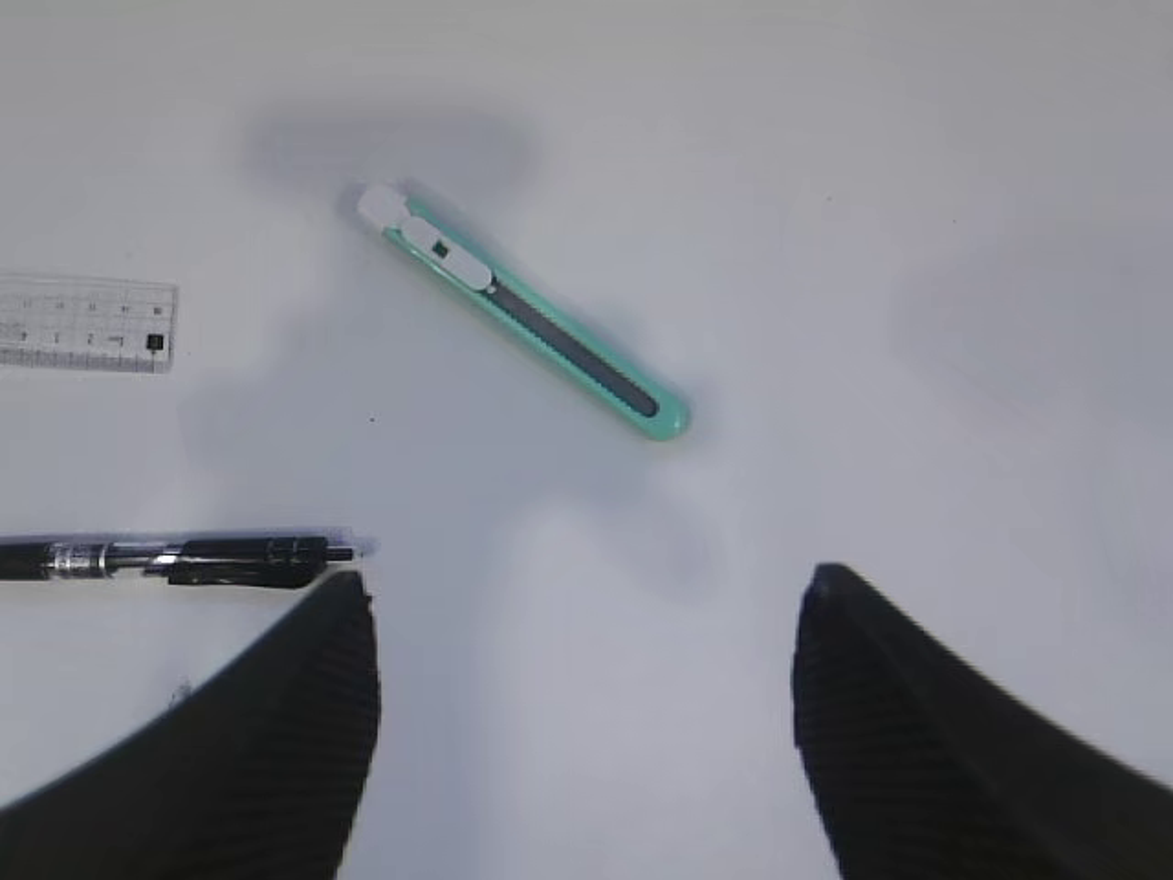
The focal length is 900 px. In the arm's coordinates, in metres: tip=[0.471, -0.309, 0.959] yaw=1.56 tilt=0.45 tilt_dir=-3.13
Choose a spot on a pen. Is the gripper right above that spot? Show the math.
Pen: pixel (283, 563)
Going straight down, the gripper lands at: (578, 497)
Offset right in the picture ≈ -0.092 m
Offset up in the picture ≈ -0.019 m
Picture right, in the arm's axes = (cos(yaw), sin(yaw)) = (cos(1.56), sin(1.56)) = (0.011, 1.000)
Picture up, in the arm's axes = (-sin(yaw), cos(yaw)) = (-1.000, 0.011)
Move = offset right × picture right + offset up × picture up = -0.092 × (0.011, 1.000) + (-0.019) × (-1.000, 0.011) = (0.018, -0.092) m
New position = tip + move = (0.471, -0.309) + (0.018, -0.092) = (0.489, -0.401) m
Distance to move = √(0.018² + (-0.092)²) = 0.094 m
Lined up (within 0.02 m)? 0.094 ≥ 0.02, so no
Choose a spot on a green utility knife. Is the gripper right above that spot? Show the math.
Green utility knife: pixel (405, 220)
Going straight down, the gripper lands at: (578, 497)
Offset right in the picture ≈ -0.055 m
Offset up in the picture ≈ 0.090 m
Picture right, in the arm's axes = (cos(yaw), sin(yaw)) = (cos(1.56), sin(1.56)) = (0.011, 1.000)
Picture up, in the arm's axes = (-sin(yaw), cos(yaw)) = (-1.000, 0.011)
Move = offset right × picture right + offset up × picture up = -0.055 × (0.011, 1.000) + 0.090 × (-1.000, 0.011) = (-0.091, -0.054) m
New position = tip + move = (0.471, -0.309) + (-0.091, -0.054) = (0.380, -0.363) m
Distance to move = √((-0.091)² + (-0.054)²) = 0.106 m
Lined up (within 0.02 m)? 0.106 ≥ 0.02, so no
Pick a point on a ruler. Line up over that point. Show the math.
Ruler: pixel (103, 325)
Going straight down, the gripper lands at: (578, 497)
Offset right in the picture ≈ -0.156 m
Offset up in the picture ≈ 0.057 m
Picture right, in the arm's axes = (cos(yaw), sin(yaw)) = (cos(1.56), sin(1.56)) = (0.011, 1.000)
Picture up, in the arm's axes = (-sin(yaw), cos(yaw)) = (-1.000, 0.011)
Move = offset right × picture right + offset up × picture up = -0.156 × (0.011, 1.000) + 0.057 × (-1.000, 0.011) = (-0.059, -0.155) m
New position = tip + move = (0.471, -0.309) + (-0.059, -0.155) = (0.412, -0.464) m
Distance to move = √((-0.059)² + (-0.155)²) = 0.166 m
Lined up to begin with (within 0.02 m)? 0.166 ≥ 0.02, so no
